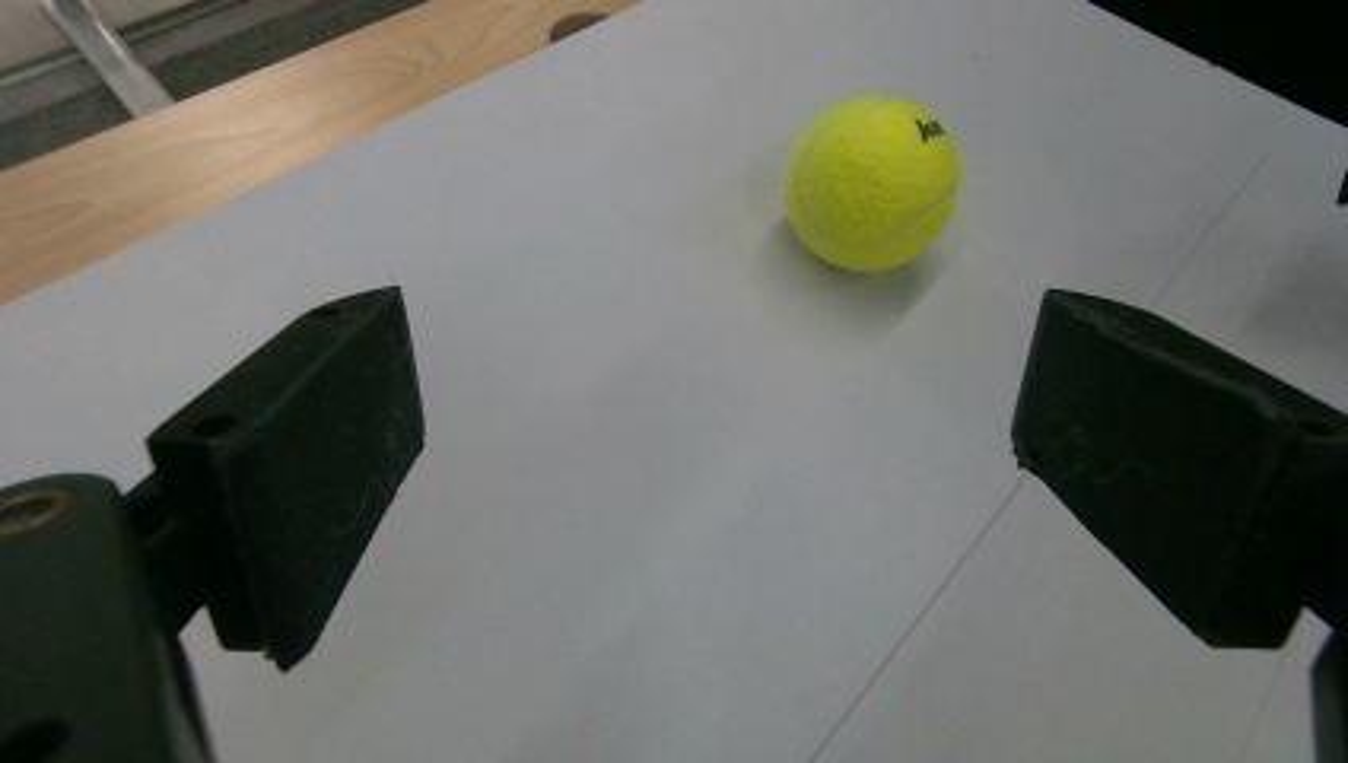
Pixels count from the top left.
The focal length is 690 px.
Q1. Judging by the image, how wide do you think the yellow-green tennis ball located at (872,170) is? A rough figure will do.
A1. 6 cm

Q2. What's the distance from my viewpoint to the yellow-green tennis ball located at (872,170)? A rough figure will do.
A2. 24 cm

